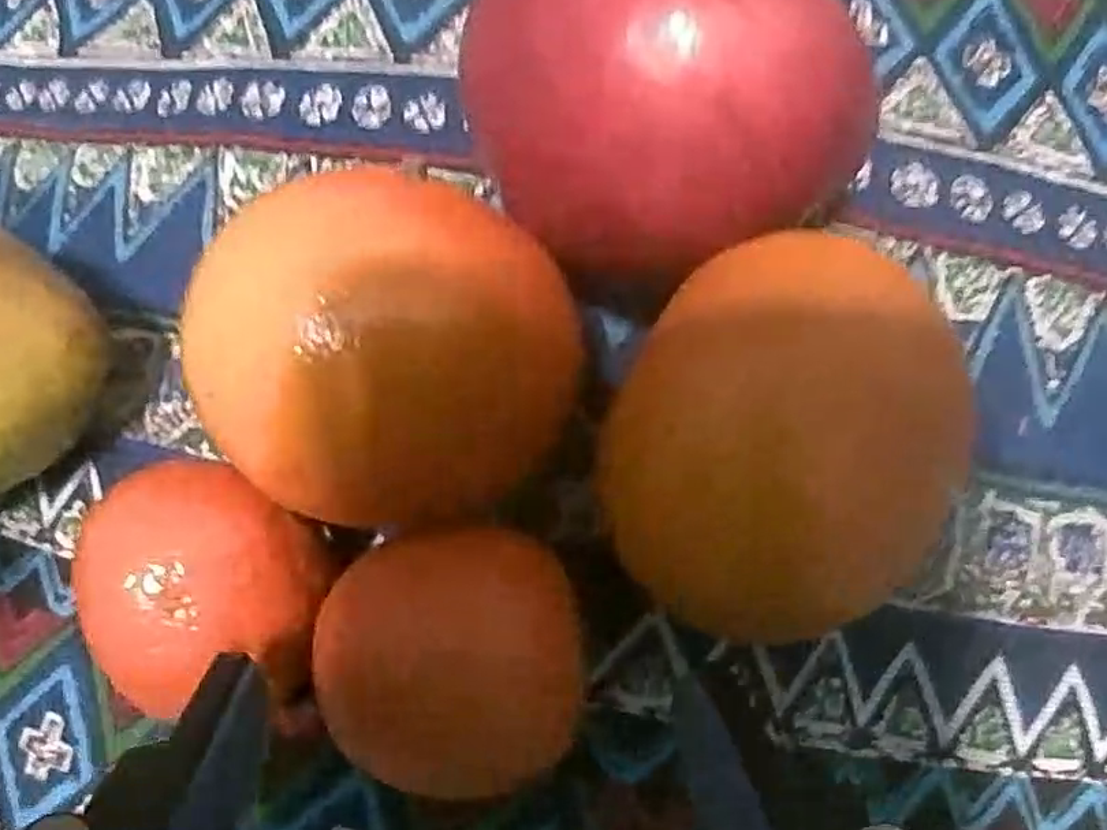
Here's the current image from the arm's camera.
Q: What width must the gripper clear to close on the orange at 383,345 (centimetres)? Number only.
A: 6.3
